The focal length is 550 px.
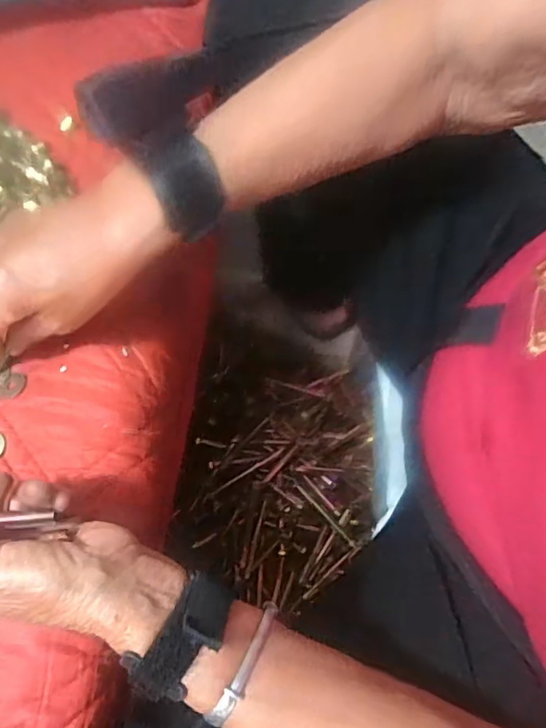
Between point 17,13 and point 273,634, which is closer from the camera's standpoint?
point 273,634

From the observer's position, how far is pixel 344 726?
0.239 metres

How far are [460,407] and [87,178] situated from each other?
0.325m

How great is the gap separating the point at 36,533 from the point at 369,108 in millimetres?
291

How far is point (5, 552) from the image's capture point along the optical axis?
24.4 cm

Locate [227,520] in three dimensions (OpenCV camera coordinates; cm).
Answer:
(-6.0, 19.8, 65.3)

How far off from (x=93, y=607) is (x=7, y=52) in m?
0.498

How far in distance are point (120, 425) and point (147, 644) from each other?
16.5 centimetres

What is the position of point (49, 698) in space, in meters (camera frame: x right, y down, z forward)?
(-0.137, 0.207, 0.292)

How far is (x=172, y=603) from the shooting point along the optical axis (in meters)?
0.254

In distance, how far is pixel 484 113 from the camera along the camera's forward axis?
1.162ft

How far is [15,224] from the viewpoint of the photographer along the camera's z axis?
0.326 m

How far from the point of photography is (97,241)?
320 mm

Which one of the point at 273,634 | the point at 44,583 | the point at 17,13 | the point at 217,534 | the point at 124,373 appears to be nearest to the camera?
the point at 44,583

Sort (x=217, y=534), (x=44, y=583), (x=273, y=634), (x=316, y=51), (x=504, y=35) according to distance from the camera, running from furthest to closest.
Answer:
1. (x=217, y=534)
2. (x=316, y=51)
3. (x=504, y=35)
4. (x=273, y=634)
5. (x=44, y=583)

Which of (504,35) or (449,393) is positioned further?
(449,393)

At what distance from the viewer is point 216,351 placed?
85.7cm

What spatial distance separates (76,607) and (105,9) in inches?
19.68

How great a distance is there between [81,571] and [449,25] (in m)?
0.317

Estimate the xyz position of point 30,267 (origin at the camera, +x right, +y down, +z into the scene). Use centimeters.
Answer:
(-14.3, -5.2, 31.7)

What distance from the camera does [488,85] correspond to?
0.335 m

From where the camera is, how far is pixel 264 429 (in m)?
0.732

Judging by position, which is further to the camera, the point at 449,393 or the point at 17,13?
the point at 17,13
